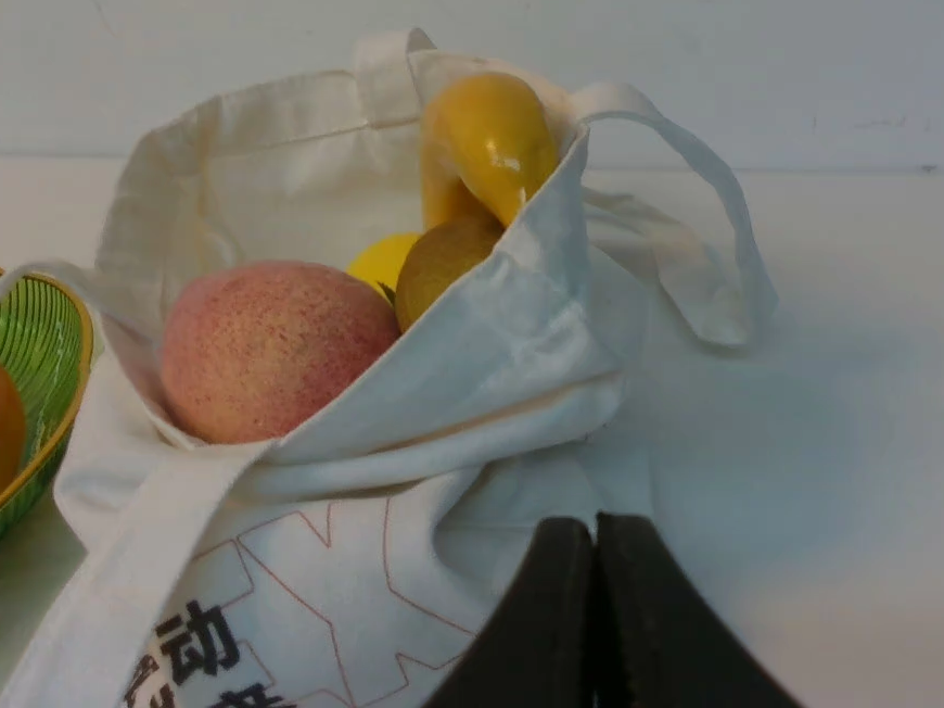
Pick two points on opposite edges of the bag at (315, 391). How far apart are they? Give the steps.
Real size ~ 22.7 cm
Endpoints: (45, 616), (656, 109)
Size in the image = sqrt((656 - 45)**2 + (616 - 109)**2) = 794 px
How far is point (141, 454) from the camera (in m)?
0.261
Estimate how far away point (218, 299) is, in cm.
30.0
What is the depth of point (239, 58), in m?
0.566
